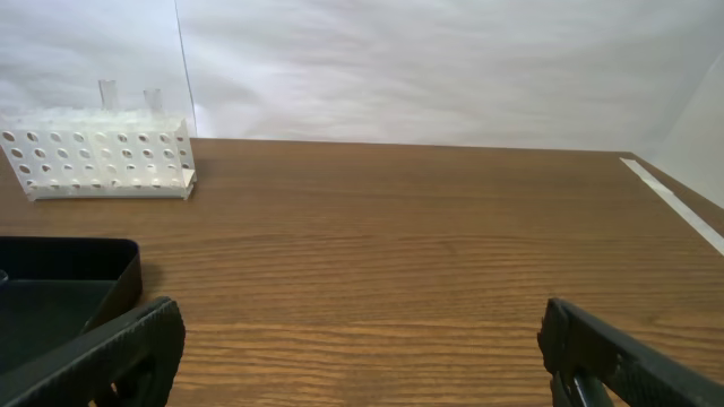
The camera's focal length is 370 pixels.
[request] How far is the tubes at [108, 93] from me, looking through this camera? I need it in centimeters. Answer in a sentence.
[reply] The tubes at [108, 93] has a depth from the camera of 55.0 cm.
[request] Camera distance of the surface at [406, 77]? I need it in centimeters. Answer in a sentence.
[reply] The distance from the camera to the surface at [406, 77] is 57.6 cm.
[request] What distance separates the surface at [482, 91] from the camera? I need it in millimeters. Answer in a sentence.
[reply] The estimated depth of the surface at [482, 91] from the camera is 595 mm.
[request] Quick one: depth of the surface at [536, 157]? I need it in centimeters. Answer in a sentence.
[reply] The camera sees the surface at [536, 157] at a depth of 62.9 cm.
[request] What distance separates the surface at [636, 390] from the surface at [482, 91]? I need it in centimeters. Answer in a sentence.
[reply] The distance separating the surface at [636, 390] and the surface at [482, 91] is roughly 59.3 cm.
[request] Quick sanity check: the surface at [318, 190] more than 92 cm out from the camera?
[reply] No
